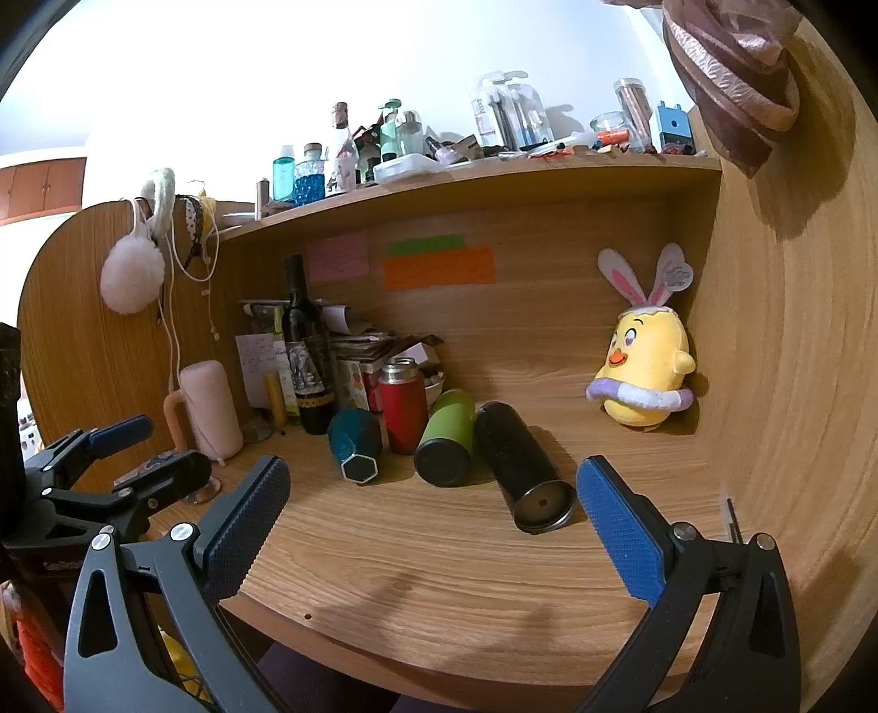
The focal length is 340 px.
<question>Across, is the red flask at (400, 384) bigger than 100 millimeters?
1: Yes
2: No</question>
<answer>2</answer>
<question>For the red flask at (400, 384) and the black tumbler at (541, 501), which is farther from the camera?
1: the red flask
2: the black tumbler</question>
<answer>1</answer>
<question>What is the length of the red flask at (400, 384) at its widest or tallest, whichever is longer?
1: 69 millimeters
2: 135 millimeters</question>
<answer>2</answer>
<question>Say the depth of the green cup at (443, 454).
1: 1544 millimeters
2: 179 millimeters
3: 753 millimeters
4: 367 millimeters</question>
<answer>4</answer>
